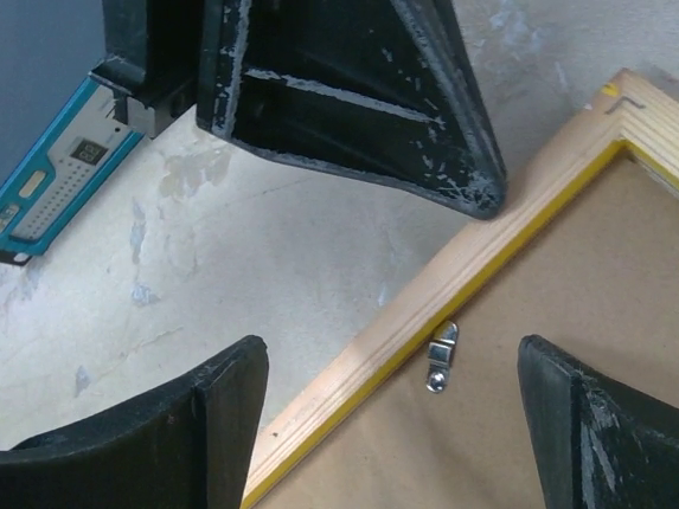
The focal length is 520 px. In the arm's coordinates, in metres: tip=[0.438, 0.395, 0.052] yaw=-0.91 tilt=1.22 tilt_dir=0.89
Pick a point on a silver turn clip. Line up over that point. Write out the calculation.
Silver turn clip: at (446, 336)
Going straight down, the gripper lands at: (433, 355)
Error right in the image ≈ 0.006 m
Error up in the image ≈ 0.006 m
Image right, in the arm's axes = (cos(yaw), sin(yaw)) = (cos(-0.91), sin(-0.91)) = (0.614, -0.790)
Image up, in the arm's axes = (-sin(yaw), cos(yaw)) = (0.790, 0.614)
Move = error right * image right + error up * image up = 0.006 * (0.614, -0.790) + 0.006 * (0.790, 0.614) = (0.008, -0.001) m
Goal = tip + move = (0.438, 0.395) + (0.008, -0.001) = (0.446, 0.394) m
Length of the move = sqrt(0.008^2 + (-0.001)^2) = 0.008 m
Lined up already (within 0.02 m)? 0.008 < 0.02, so yes
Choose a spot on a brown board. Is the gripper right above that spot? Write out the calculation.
Brown board: at (634, 284)
Going straight down, the gripper lands at: (433, 355)
Error right in the image ≈ 0.063 m
Error up in the image ≈ 0.014 m
Image right, in the arm's axes = (cos(yaw), sin(yaw)) = (cos(-0.91), sin(-0.91)) = (0.614, -0.790)
Image up, in the arm's axes = (-sin(yaw), cos(yaw)) = (0.790, 0.614)
Move = error right * image right + error up * image up = 0.063 * (0.614, -0.790) + 0.014 * (0.790, 0.614) = (0.050, -0.041) m
Goal = tip + move = (0.438, 0.395) + (0.050, -0.041) = (0.488, 0.354) m
Length of the move = sqrt(0.050^2 + (-0.041)^2) = 0.065 m
Lined up (within 0.02 m)? 0.065 >= 0.02, so no
